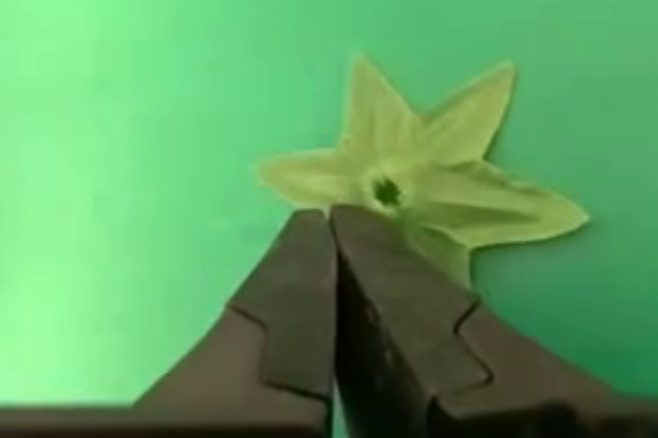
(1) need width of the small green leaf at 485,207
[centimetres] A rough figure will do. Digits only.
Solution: 1
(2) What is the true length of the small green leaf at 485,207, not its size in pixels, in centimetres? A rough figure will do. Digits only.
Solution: 2
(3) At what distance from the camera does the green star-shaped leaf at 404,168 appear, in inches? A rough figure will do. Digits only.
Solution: 4
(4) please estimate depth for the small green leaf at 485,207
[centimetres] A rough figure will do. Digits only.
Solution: 11
